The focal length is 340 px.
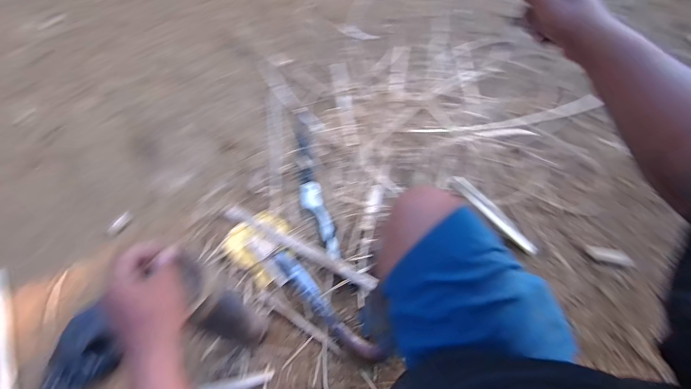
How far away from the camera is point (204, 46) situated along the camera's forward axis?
1394 mm

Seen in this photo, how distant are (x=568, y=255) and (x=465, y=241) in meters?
0.68

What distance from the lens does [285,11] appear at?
58.91 inches

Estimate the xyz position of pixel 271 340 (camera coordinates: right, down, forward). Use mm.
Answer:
(-180, 354, 837)

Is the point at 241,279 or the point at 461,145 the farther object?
the point at 461,145

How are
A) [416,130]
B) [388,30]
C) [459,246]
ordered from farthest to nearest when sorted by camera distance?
[388,30]
[416,130]
[459,246]

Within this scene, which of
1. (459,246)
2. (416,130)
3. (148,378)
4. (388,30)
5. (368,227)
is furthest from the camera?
(388,30)

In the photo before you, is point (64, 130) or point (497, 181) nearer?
point (497, 181)

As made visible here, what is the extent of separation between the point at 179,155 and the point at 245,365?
0.67 meters

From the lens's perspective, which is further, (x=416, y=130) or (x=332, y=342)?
(x=416, y=130)

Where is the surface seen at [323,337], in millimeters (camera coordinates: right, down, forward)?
(-54, 349, 838)

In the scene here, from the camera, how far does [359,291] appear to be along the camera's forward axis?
0.86 m

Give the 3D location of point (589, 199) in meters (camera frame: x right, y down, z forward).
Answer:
(0.733, 0.015, 1.032)

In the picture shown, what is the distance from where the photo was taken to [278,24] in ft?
4.79

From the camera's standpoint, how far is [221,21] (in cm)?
148.1

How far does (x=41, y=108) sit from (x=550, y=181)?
1750 mm

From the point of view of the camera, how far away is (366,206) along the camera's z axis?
1.00 metres

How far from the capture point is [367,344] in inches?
31.45

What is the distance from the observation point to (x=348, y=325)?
2.838 ft

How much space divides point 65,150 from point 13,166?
0.510 feet

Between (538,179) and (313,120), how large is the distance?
0.74 metres

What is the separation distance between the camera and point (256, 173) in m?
1.07

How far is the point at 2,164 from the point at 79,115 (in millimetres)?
262
